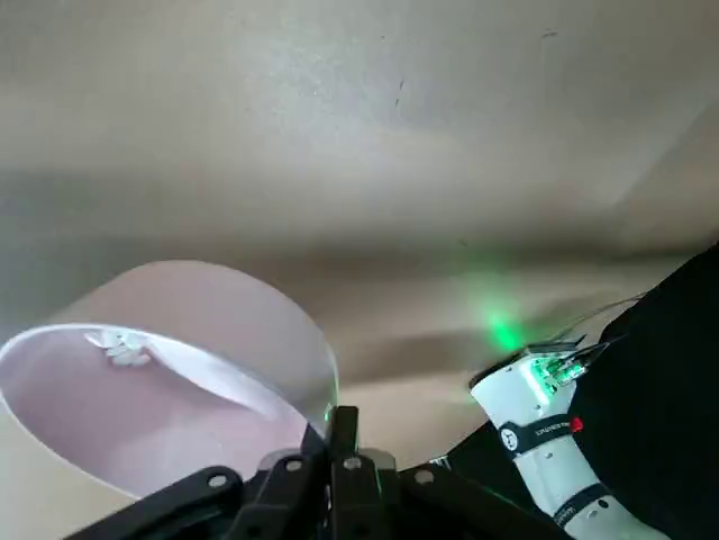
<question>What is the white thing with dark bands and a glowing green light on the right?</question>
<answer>It looks like a white electronic device with dark straps around it and wires coming out.</answer>
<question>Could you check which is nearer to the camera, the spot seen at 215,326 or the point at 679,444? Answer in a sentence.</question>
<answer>The spot seen at 215,326 is the nearer one.</answer>
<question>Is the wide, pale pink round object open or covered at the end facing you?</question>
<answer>Open</answer>
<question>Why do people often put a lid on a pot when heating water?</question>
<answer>A lid traps heat and steam, so the water boils faster.</answer>
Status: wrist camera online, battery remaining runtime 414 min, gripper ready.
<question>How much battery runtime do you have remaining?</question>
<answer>414 minutes</answer>
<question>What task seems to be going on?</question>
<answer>You seem to be holding or handling a pale pink, round, hollow object with your black gripper, though the goal isn't clear.</answer>
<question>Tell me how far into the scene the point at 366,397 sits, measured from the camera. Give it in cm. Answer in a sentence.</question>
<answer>That's 68.3 cm.</answer>
